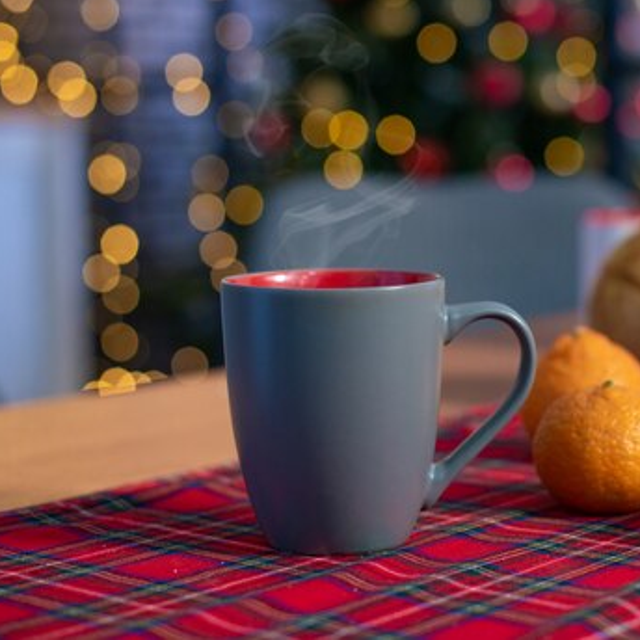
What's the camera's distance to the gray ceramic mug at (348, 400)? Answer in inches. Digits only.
37.4
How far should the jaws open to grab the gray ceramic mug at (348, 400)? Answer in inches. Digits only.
4.7
